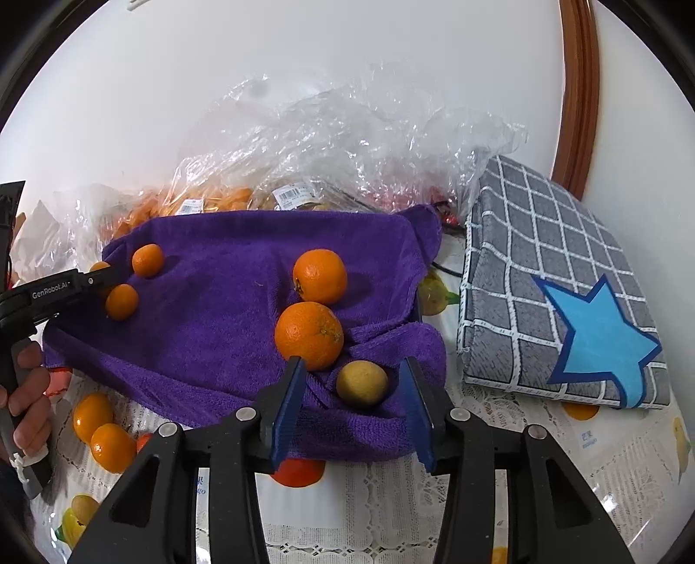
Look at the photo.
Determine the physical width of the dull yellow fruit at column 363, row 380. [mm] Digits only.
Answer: 27
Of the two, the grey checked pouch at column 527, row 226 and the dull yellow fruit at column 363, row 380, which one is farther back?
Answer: grey checked pouch
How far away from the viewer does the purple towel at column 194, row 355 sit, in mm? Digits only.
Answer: 164
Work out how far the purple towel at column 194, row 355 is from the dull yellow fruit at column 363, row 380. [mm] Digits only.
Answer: 123
